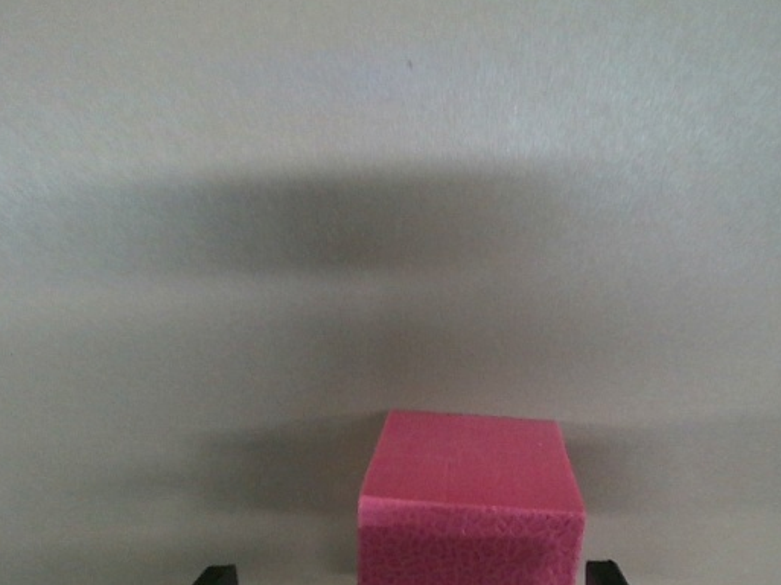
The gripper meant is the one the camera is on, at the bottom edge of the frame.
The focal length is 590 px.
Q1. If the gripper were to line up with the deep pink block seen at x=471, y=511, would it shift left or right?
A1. Right.

